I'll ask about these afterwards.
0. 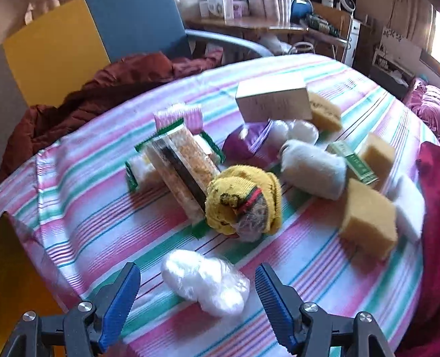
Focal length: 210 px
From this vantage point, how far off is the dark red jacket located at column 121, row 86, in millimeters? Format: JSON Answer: {"result_mm": 396}
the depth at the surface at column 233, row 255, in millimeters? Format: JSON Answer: {"result_mm": 171}
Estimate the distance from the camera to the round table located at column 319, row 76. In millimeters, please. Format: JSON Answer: {"result_mm": 439}
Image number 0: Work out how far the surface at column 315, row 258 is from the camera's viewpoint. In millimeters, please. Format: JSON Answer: {"result_mm": 167}
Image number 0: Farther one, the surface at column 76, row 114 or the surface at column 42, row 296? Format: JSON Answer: {"result": "surface at column 76, row 114"}
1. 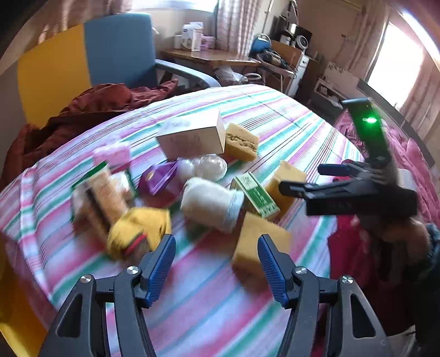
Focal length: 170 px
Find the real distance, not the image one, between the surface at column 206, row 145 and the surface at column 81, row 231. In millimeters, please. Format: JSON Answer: {"result_mm": 219}
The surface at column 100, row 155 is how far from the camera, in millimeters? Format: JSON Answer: {"result_mm": 214}
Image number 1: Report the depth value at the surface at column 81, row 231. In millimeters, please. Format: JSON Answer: {"result_mm": 170}
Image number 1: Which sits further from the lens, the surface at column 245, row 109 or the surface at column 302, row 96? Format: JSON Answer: {"result": "surface at column 302, row 96"}
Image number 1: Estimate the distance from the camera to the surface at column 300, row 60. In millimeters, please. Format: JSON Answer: {"result_mm": 1354}
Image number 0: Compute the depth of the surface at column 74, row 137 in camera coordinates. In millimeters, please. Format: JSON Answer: {"result_mm": 296}
